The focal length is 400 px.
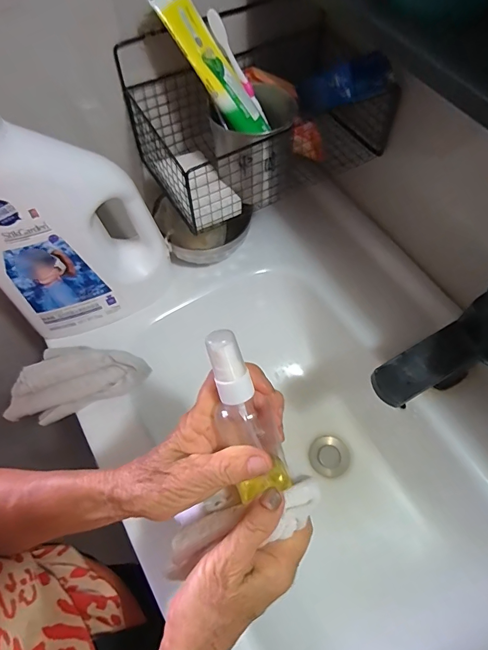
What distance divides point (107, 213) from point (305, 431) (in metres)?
0.40

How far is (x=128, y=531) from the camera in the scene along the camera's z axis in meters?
0.41

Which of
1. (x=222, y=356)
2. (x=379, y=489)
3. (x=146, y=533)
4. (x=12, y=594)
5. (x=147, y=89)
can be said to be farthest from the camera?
(x=379, y=489)

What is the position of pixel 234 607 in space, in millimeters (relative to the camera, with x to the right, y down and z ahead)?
(-6, 173, 234)

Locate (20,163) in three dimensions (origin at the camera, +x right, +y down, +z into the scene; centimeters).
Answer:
(-18.5, -13.2, 34.9)

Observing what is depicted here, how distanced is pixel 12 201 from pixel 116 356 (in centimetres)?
18.4

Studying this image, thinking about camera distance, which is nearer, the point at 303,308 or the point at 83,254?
the point at 83,254

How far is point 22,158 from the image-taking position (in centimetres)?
35.0

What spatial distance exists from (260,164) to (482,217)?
36.9 cm

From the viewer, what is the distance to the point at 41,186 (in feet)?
1.20

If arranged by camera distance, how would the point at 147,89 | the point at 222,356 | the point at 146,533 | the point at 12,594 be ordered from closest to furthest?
1. the point at 222,356
2. the point at 12,594
3. the point at 146,533
4. the point at 147,89

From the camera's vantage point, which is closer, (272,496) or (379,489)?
(272,496)

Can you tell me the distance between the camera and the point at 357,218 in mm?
591

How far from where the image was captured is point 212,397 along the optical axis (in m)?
0.27

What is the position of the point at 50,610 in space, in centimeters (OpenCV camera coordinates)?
(-15.5, 23.0, 31.2)

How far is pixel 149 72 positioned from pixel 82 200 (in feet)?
0.58

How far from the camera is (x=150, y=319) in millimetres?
548

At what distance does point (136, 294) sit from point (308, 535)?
0.35 metres

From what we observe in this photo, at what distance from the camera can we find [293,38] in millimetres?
519

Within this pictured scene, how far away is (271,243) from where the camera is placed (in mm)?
573

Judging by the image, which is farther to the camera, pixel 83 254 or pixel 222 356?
pixel 83 254

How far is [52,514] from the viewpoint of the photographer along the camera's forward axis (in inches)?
11.15

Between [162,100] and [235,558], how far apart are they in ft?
1.58
